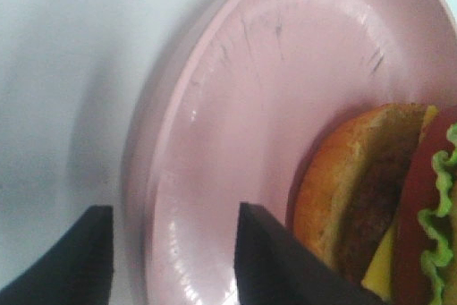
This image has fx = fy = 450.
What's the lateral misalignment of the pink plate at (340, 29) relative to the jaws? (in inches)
3.1 in right
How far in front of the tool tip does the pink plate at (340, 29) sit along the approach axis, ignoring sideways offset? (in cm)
10.9 cm
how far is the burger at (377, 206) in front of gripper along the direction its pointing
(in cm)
4.5 cm
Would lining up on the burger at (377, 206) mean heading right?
yes
